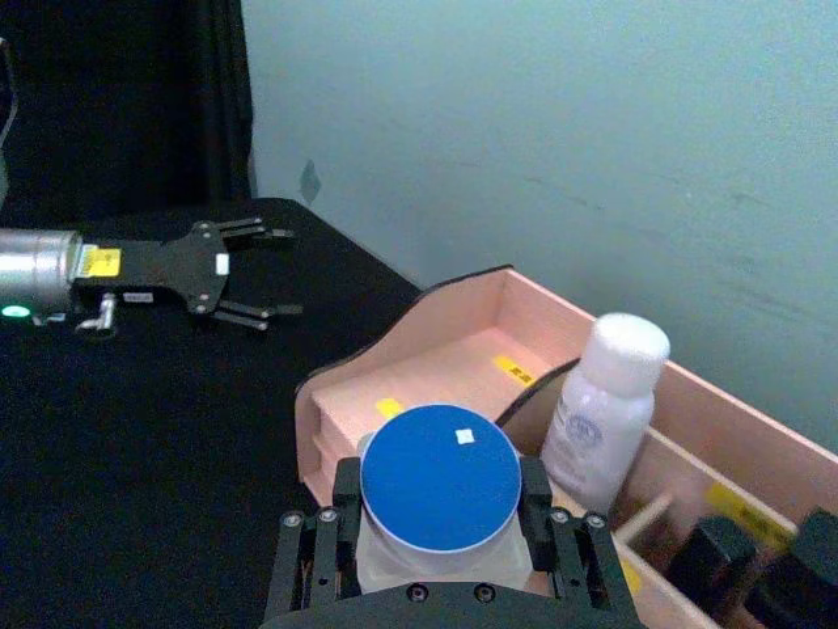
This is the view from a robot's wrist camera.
Prompt: I'm about to grab the white bottle. How wide is it? (in m)
Response: 0.042 m

Prompt: I want to know how far the white bottle is from the camera. (in m)
Response: 0.240 m

